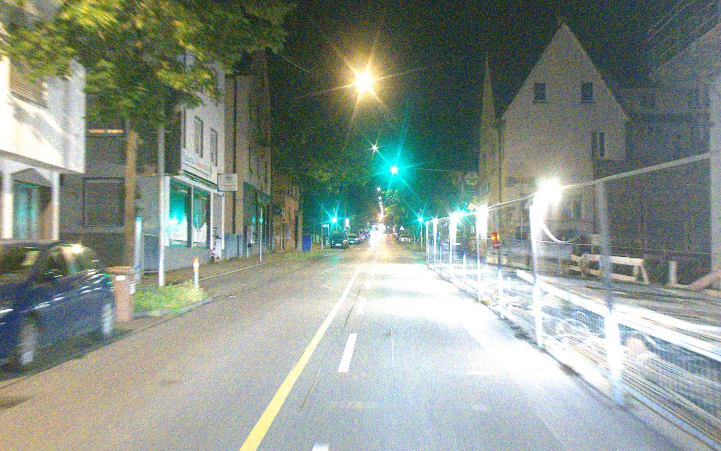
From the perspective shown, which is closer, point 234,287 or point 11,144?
point 11,144

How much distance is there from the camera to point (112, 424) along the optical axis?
6.48 metres

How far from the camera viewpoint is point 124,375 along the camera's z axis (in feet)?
28.8

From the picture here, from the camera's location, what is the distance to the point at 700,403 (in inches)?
265

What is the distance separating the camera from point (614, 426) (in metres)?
6.33

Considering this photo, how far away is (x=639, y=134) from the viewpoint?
43959mm

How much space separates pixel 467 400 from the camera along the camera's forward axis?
714 cm

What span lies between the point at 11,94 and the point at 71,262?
685 centimetres

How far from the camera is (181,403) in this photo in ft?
23.4

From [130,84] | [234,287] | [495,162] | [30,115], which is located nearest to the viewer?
[130,84]

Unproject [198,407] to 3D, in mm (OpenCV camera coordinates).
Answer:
(-1458, 1566, 6973)

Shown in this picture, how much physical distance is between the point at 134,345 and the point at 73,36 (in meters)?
7.27

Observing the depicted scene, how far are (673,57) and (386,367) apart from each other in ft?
71.5

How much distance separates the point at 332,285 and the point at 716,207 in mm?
15112

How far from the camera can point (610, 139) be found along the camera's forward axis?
4240 centimetres

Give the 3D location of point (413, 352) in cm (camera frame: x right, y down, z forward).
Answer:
(70, 158, 1004)

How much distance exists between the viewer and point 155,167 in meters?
18.3

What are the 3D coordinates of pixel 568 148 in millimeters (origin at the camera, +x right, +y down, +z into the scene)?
(11619, -4118, 42418)

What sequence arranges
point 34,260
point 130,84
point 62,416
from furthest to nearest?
point 130,84, point 34,260, point 62,416

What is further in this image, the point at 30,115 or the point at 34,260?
the point at 30,115

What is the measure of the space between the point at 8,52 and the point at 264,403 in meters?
10.3

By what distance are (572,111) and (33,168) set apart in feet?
103

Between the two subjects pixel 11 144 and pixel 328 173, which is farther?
pixel 328 173
